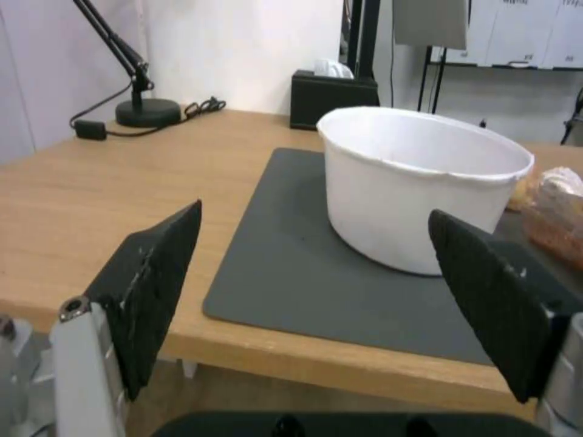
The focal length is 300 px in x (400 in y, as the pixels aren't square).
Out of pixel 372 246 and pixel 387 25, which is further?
pixel 387 25

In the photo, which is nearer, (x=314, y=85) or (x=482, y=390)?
(x=482, y=390)

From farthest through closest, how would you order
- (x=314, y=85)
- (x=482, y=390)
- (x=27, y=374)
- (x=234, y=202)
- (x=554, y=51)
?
(x=554, y=51)
(x=314, y=85)
(x=234, y=202)
(x=482, y=390)
(x=27, y=374)

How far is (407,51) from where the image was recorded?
102.49 inches

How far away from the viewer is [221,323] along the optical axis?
26.2 cm

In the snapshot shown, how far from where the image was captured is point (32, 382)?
0.072 m

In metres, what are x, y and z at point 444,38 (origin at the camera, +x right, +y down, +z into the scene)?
(0.840, -0.741, 1.617)

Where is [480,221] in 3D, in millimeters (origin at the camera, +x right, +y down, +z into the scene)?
(184, 3, 286)

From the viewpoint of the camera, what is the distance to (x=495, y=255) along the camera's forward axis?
0.295 ft

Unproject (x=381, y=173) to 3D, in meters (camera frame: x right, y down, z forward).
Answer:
(0.084, -0.031, 0.276)

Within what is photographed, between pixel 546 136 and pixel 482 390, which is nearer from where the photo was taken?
pixel 482 390

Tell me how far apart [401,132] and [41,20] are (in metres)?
0.915

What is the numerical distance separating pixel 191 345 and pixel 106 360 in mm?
195

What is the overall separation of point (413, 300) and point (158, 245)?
0.267 m

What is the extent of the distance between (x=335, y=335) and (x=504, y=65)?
3000 mm

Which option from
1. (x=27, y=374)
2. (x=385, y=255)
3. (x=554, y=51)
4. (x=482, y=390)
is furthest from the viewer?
(x=554, y=51)

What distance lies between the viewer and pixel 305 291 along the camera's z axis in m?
0.294

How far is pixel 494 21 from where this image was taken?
239.1 centimetres

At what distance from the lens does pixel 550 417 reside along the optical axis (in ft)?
0.241

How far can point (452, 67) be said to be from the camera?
2.617 metres

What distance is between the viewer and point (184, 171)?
1.664 feet

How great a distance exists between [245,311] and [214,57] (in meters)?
0.706

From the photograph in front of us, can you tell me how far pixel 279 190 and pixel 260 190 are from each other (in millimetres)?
29
